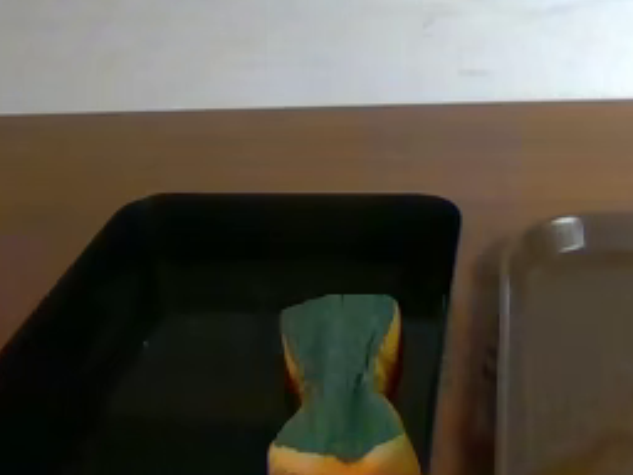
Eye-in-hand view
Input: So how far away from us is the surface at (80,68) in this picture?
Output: About 67.5 cm.
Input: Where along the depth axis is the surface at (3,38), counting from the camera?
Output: Approximately 67.8 cm.
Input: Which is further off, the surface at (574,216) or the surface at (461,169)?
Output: It would be the surface at (461,169).
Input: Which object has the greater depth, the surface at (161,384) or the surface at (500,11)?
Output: The surface at (500,11).
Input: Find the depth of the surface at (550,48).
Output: Looks like 57.3 cm.
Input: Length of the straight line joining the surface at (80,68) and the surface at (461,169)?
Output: Around 34.4 cm.
